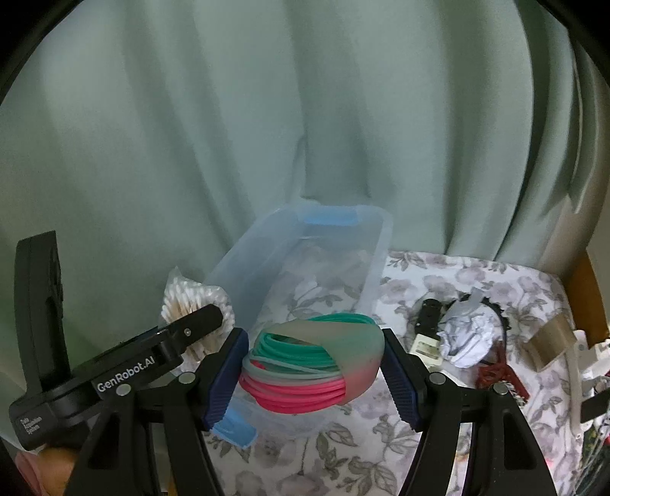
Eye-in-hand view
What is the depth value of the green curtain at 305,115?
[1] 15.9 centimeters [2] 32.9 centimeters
[2]

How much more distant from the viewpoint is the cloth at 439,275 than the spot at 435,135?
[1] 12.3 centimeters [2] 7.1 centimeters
[1]

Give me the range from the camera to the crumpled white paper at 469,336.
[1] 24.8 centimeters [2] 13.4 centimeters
[1]

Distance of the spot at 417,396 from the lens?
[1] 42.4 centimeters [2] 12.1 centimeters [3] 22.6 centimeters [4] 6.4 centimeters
[4]

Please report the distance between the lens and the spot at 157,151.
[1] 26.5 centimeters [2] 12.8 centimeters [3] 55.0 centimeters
[1]

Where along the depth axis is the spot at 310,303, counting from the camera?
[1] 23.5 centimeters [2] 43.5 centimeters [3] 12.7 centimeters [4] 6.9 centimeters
[2]

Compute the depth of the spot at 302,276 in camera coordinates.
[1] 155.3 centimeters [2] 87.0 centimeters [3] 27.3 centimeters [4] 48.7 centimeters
[4]

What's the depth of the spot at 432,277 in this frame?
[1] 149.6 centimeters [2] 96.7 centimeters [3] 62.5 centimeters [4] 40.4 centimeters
[4]

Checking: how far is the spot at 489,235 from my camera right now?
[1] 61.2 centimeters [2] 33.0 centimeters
[2]

